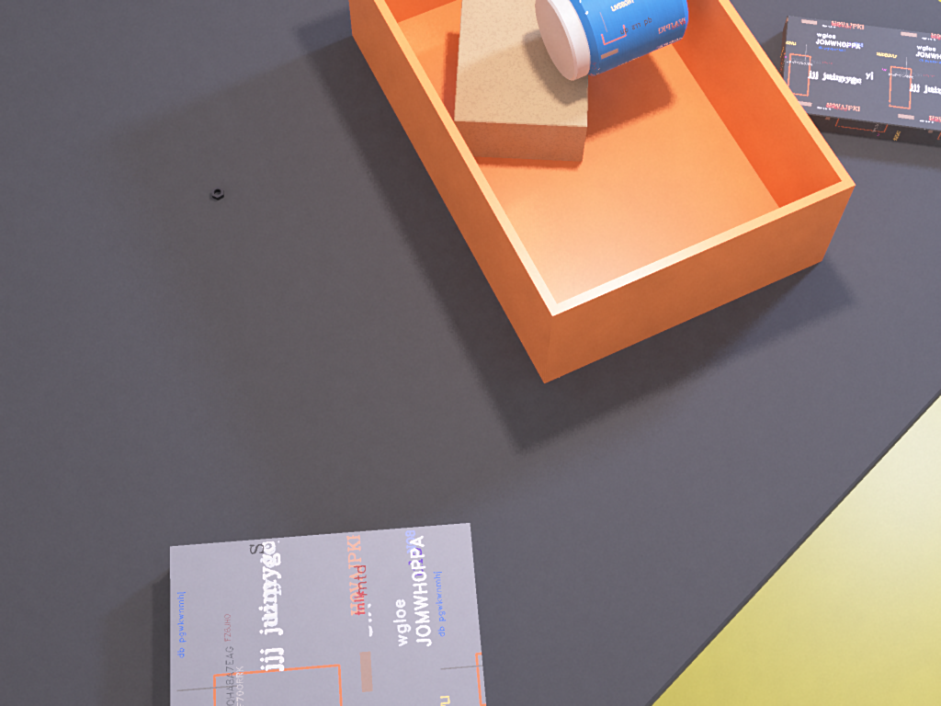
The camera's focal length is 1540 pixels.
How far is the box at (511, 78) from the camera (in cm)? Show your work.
Physical span ~ 10.9 cm
Edge pixels: (457, 76), (587, 82)
Apparent span = sqrt((587 - 457)**2 + (82 - 76)**2) = 130 px
Depth = focal length * physical span / apparent span = 1540 * 10.9 / 130 = 129.1 cm
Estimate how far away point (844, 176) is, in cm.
118.2
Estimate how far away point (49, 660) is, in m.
1.14
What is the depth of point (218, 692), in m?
1.10
